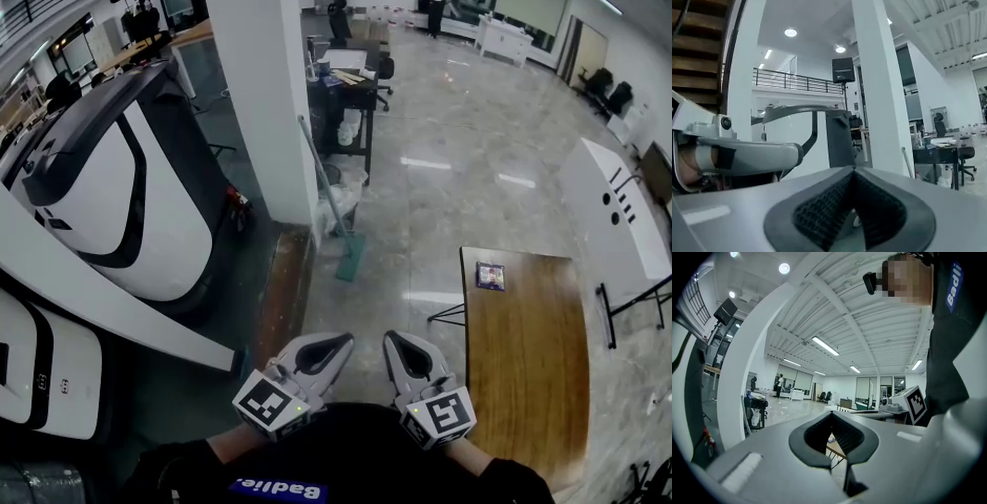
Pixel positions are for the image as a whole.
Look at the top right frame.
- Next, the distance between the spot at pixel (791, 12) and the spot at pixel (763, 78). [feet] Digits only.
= 10.6
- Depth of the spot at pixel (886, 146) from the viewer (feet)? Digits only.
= 3.0
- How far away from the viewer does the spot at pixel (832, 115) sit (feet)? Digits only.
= 3.6
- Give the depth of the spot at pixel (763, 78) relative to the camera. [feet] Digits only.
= 20.3
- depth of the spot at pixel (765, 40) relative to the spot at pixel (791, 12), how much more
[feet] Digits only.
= 4.9
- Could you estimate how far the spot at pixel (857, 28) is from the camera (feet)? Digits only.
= 3.3
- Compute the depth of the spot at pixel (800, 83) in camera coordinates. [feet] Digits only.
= 23.2
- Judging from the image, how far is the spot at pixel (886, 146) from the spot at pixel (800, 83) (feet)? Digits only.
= 22.5
